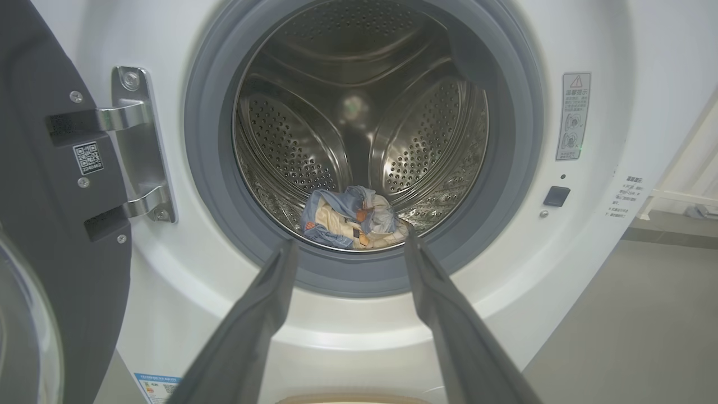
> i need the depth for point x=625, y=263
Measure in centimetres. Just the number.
98.7
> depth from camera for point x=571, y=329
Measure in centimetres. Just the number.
67.9
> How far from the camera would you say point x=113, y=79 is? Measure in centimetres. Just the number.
19.4
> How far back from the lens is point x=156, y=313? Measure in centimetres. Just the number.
29.9
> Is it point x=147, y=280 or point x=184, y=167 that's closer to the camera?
point x=184, y=167
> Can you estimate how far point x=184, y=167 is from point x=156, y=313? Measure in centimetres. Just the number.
18.6
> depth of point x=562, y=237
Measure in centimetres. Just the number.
29.3
